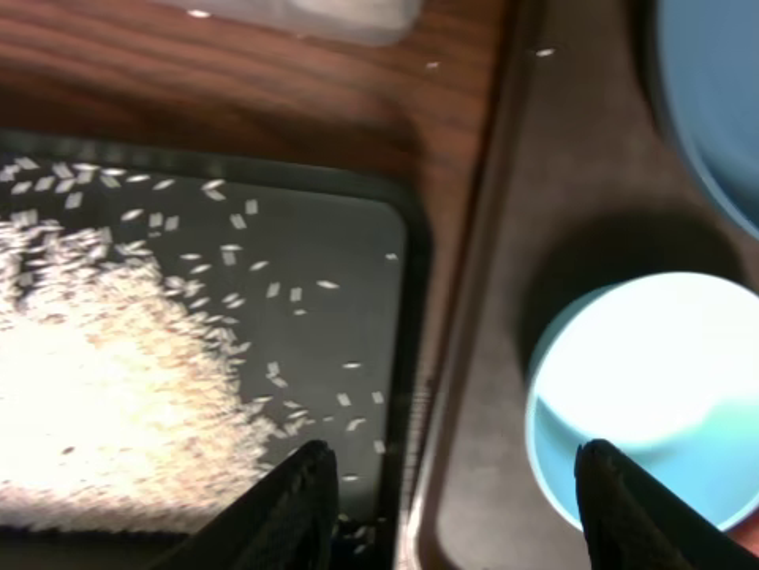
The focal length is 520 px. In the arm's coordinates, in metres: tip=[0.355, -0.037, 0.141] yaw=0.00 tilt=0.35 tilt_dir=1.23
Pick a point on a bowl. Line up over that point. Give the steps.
Bowl: at (668, 377)
Going straight down, the gripper lands at: (412, 318)
Offset right in the picture: about 0.128 m
Offset up in the picture: about -0.031 m
Picture right, in the arm's axes = (cos(yaw), sin(yaw)) = (cos(0.00), sin(0.00)) = (1.000, 0.000)
Picture up, in the arm's axes = (-sin(yaw), cos(yaw)) = (0.000, 1.000)
Move = offset right * picture right + offset up * picture up = 0.128 * (1.000, 0.000) + (-0.031) * (0.000, 1.000) = (0.128, -0.031) m
New position = tip + move = (0.355, -0.037) + (0.128, -0.031) = (0.483, -0.068) m
Length of the move = sqrt(0.128^2 + (-0.031)^2) = 0.132 m
Lined up before the move (within 0.02 m)? 0.132 >= 0.02, so no
